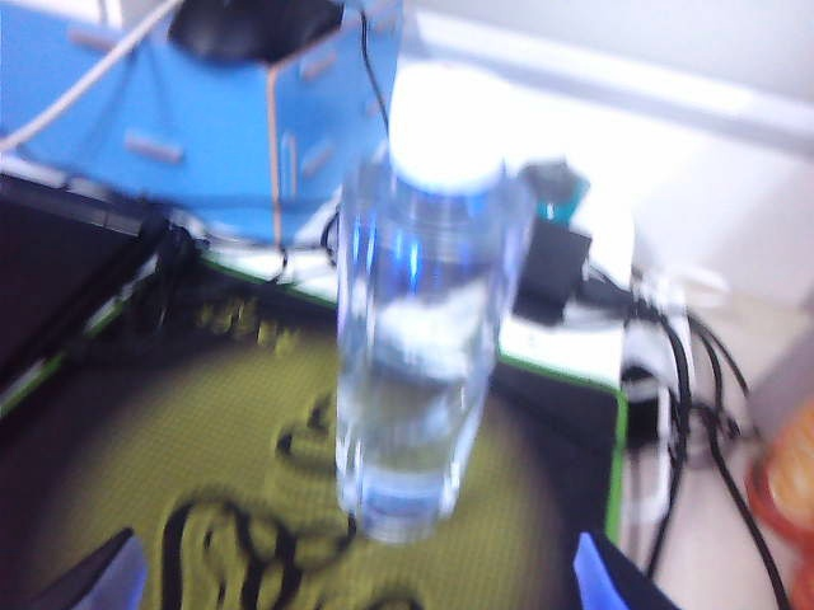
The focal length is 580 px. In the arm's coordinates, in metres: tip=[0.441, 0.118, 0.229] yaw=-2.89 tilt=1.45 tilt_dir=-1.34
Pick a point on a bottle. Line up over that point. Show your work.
Bottle: at (421, 318)
Where the gripper would land: below the image
Offset right in the image: about 0.011 m
Offset up in the image: about 0.076 m
Image right, in the arm's axes = (cos(yaw), sin(yaw)) = (cos(-2.89), sin(-2.89)) = (-0.969, -0.249)
Image up, in the arm's axes = (-sin(yaw), cos(yaw)) = (0.249, -0.969)
Move = offset right * image right + offset up * image up = 0.011 * (-0.969, -0.249) + 0.076 * (0.249, -0.969) = (0.008, -0.076) m
New position = tip + move = (0.441, 0.118) + (0.008, -0.076) = (0.449, 0.042) m
Length of the move = sqrt(0.008^2 + (-0.076)^2) = 0.076 m
Lined up before the move (within 0.02 m)? 0.076 >= 0.02, so no
